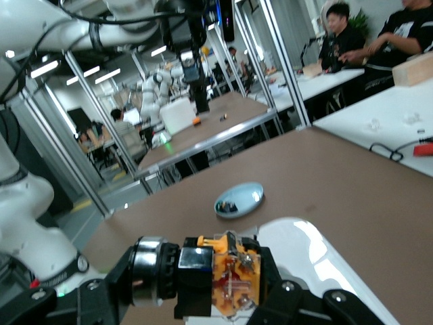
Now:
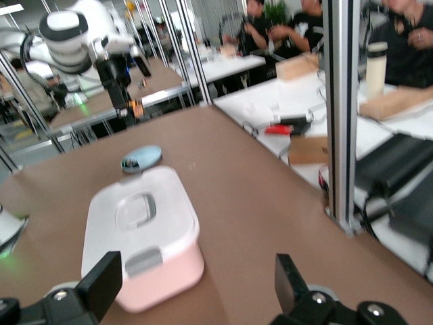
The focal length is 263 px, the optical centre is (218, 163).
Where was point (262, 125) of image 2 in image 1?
[406, 145]
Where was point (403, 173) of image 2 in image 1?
out of view
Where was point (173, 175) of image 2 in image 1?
[312, 231]
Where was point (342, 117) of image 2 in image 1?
out of view
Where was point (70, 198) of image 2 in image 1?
hidden
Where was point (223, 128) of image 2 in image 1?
[341, 154]
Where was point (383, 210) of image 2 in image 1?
out of view
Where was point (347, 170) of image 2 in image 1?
out of view
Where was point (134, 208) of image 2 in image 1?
hidden
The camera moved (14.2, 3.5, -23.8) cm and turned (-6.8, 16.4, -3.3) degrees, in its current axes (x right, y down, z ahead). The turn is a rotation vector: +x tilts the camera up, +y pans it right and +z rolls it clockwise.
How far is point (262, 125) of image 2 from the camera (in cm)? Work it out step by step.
Match in image 1: (406, 145)
Lens distortion: small
Corrected for the turn = (406, 145) rotated by (6.8, -16.4, 3.3) degrees = (312, 125)
Parallax in x = 312 − 262 = 50 px
Pixels from centre = 312 − 218 = 94 px
Depth = (focal length × move right − pixels from centre × move ahead) ÷ parallax = (263 × 14.2 − 94 × (-23.8)) ÷ 50 = (3734.6 − (-2237.2)) ÷ 50 = 5971.8 ÷ 50 = 119.4 cm
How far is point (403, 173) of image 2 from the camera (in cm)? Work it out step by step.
Match in image 1: out of view, so can't triangulate
Depth by eye ≈ 62.0 cm
